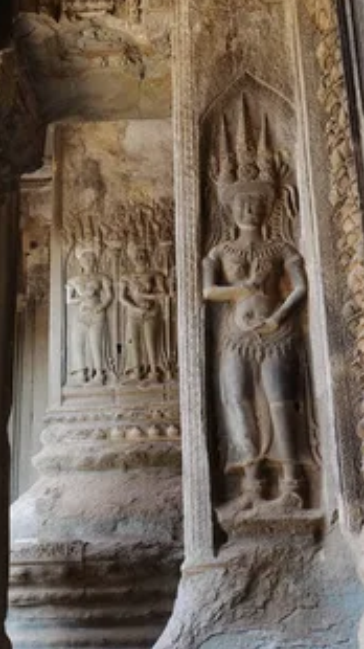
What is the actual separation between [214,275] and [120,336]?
112 inches

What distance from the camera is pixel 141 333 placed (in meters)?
7.83

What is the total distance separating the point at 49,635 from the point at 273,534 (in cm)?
274

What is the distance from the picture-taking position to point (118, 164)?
7.97m

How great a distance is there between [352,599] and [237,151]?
8.09 feet

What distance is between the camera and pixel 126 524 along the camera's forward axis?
720 cm

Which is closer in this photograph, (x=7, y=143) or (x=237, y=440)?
(x=237, y=440)

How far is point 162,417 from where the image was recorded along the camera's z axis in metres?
7.73

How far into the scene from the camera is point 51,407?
7.85 meters

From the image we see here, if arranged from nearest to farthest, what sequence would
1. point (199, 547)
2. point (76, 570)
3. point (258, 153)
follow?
point (199, 547) < point (258, 153) < point (76, 570)

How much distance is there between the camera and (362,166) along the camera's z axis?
8.10 feet

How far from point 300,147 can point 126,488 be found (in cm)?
333

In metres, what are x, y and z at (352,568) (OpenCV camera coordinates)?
(0.76, 1.08, 4.34)

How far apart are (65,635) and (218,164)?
11.0 ft

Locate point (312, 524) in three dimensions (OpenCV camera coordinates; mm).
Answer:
(602, 920, 4524)

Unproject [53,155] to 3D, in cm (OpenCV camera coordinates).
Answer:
(-104, -137, 814)

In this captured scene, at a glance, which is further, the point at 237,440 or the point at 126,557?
the point at 126,557

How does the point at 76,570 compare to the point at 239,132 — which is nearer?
the point at 239,132

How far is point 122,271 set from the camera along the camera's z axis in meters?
7.93

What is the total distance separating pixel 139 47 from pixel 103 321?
86.2 inches

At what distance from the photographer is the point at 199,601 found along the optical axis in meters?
4.33

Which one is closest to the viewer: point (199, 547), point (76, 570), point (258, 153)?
point (199, 547)

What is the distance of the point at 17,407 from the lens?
10.9 metres
